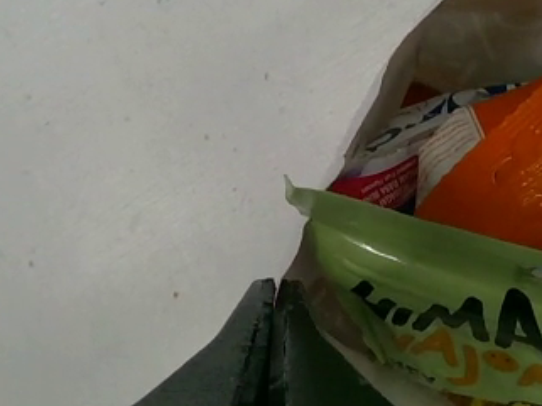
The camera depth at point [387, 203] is 16 centimeters.
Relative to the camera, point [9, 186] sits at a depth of 37 centimeters.
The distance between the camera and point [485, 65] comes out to 16 centimeters.
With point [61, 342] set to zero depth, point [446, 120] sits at -21 centimeters.
